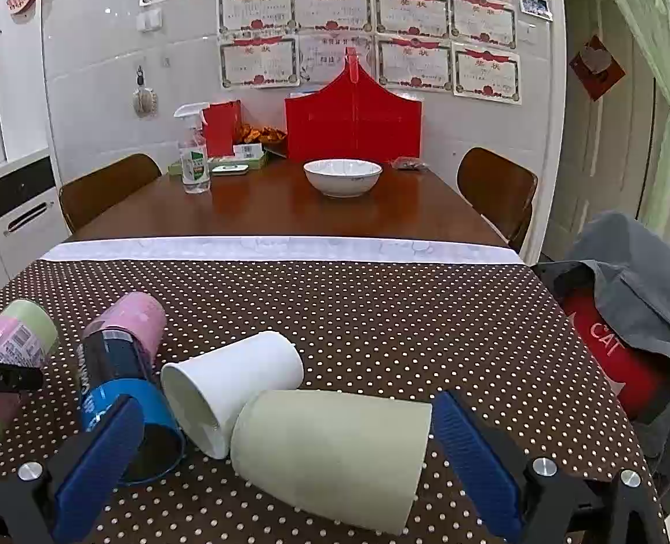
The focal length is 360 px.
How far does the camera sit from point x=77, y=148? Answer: around 47.3 in
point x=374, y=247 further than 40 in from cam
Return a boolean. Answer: false
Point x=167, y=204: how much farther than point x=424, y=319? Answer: around 13.9 in
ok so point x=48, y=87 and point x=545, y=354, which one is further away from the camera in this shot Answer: point x=48, y=87
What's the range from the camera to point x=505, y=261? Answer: around 20.0 in
